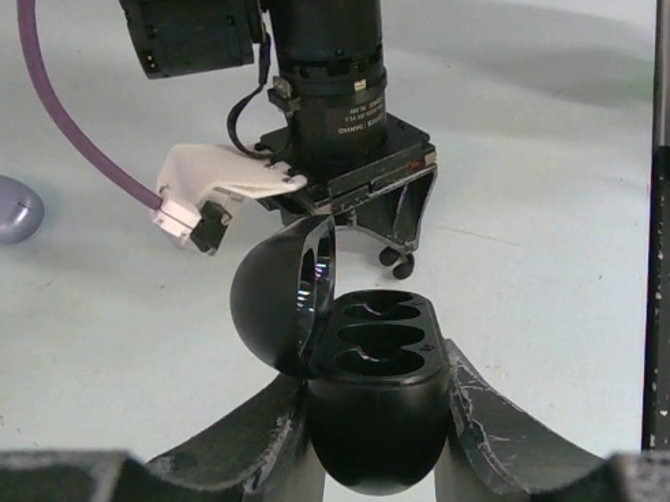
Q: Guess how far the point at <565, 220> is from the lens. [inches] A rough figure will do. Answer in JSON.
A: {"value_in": 17}
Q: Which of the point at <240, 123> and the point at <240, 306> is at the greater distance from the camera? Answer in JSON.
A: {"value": "point at <240, 123>"}
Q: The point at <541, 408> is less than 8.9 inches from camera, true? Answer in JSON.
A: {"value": false}
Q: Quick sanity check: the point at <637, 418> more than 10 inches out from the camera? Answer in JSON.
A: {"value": true}
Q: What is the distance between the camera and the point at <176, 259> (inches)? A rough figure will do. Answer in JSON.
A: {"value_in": 17}
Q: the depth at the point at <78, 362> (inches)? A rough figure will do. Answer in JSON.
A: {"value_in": 16}
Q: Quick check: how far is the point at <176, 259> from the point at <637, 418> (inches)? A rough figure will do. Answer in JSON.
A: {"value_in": 13}
